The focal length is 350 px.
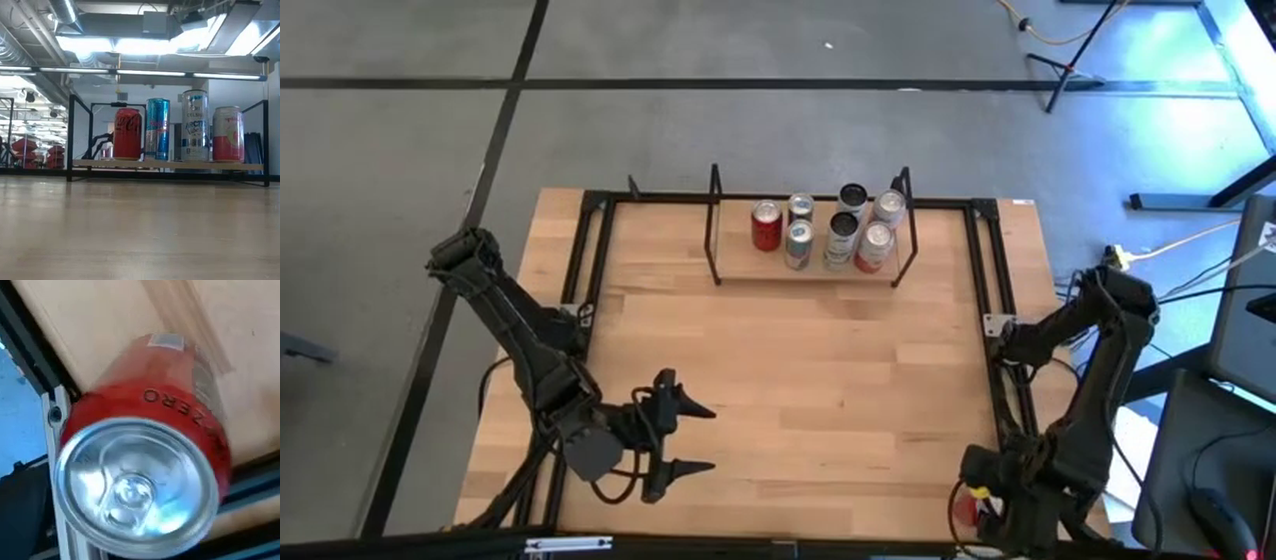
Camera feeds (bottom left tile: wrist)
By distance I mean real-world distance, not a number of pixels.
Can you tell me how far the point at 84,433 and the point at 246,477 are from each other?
154 millimetres

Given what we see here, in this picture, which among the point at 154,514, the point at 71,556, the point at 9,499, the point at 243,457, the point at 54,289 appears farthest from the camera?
the point at 243,457

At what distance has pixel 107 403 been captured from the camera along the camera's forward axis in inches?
4.41

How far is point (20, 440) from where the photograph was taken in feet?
3.69

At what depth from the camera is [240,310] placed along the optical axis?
0.20 m

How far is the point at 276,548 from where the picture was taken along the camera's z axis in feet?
0.79

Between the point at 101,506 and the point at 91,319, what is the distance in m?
0.14

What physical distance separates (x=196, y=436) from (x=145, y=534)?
0.134ft

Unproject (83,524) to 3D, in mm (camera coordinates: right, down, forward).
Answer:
(-20, 37, 124)

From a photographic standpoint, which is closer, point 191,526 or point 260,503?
point 191,526

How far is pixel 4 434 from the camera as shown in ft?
3.68

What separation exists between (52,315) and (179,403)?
5.75 inches

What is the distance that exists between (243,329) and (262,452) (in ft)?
0.28

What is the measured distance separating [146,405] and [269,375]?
0.435 ft

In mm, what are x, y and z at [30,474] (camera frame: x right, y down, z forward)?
(-30, 15, 95)

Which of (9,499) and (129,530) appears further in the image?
(129,530)

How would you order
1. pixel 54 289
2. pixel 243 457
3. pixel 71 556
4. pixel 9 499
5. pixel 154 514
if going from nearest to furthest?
pixel 9 499 < pixel 154 514 < pixel 71 556 < pixel 54 289 < pixel 243 457

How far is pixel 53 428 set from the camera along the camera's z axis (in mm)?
231

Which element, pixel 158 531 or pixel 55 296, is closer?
pixel 158 531

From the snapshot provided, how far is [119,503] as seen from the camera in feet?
0.39

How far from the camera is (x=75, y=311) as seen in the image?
0.22 meters

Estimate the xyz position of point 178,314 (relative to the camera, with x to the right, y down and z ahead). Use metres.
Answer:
(0.023, -0.064, 0.210)

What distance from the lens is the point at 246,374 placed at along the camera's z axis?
0.710 ft
